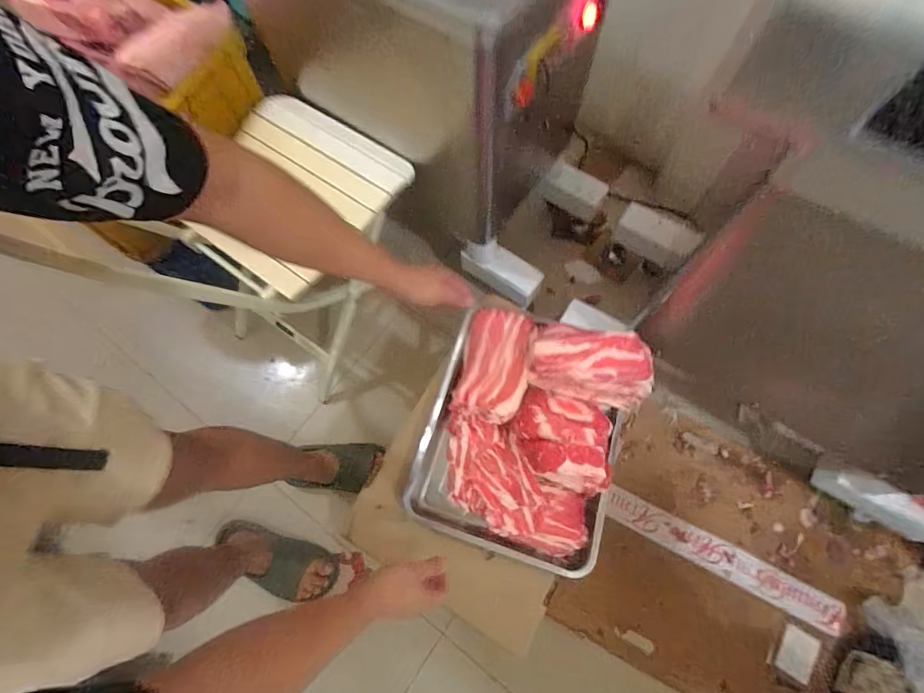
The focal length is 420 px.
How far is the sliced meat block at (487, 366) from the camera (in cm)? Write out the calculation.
Edges: (510, 309), (482, 418)
Physical size ≈ 21.1 cm
Size in the image = √((510 − 482)² + (418 − 309)²) = 113 px
Depth = focal length × physical size / size in the image = 420 × 21.1 / 113 = 78.4 cm
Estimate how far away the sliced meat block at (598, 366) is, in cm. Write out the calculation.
Edges: (528, 359), (653, 374)
Physical size ≈ 22.5 cm
Size in the image = √((653 − 528)² + (374 − 359)²) = 126 px
Depth = focal length × physical size / size in the image = 420 × 22.5 / 126 = 75.0 cm
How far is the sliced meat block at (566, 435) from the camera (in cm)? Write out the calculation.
Edges: (508, 424), (607, 460)
Physical size ≈ 18.8 cm
Size in the image = √((607 − 508)² + (460 − 424)²) = 105 px
Depth = focal length × physical size / size in the image = 420 × 18.8 / 105 = 75.2 cm
